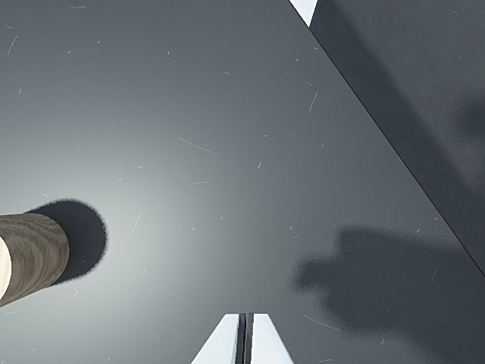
Say how far the cylinder at [1, 261] is from the spot at [54, 100].
approximately 0.124 meters
Say how far the spot at [328, 288] is from the spot at [141, 180].
approximately 0.170 meters
Say how far the spot at [325, 126] is from the spot at [29, 141].
approximately 0.232 meters
